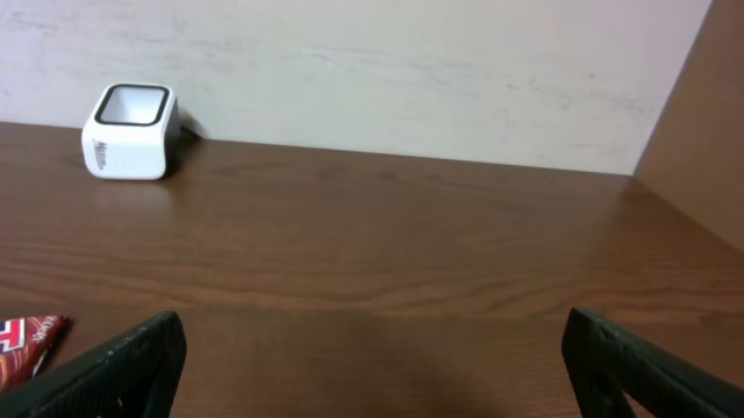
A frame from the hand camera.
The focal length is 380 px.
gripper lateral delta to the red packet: 21.9 centimetres to the left.
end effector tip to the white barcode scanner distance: 44.4 centimetres.
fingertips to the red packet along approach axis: 11.2 centimetres.
